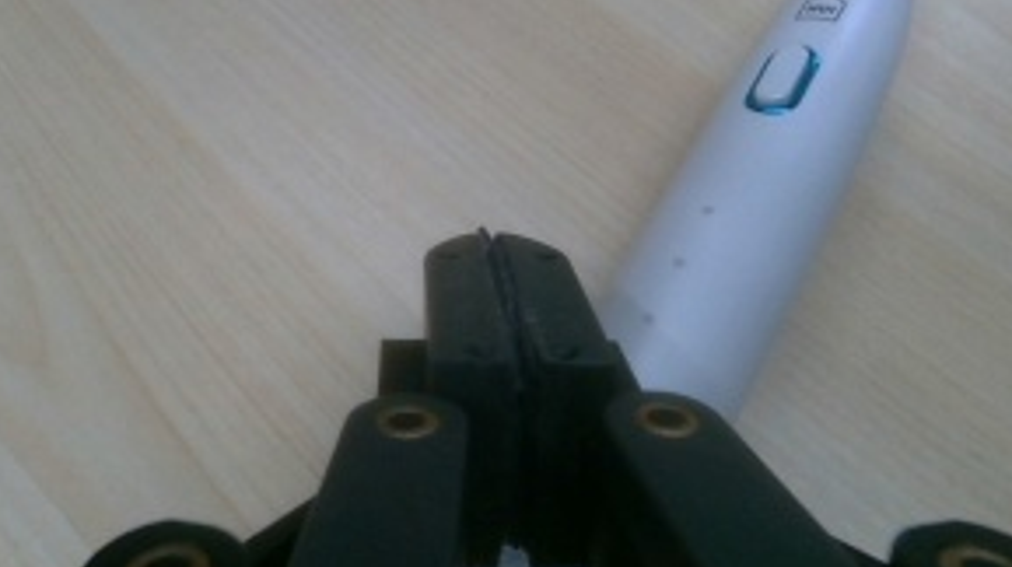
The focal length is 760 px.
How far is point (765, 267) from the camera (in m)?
0.110
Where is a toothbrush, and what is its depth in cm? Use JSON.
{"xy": [702, 295], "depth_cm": 9.9}
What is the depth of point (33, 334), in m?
0.138
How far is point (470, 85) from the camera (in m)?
0.156
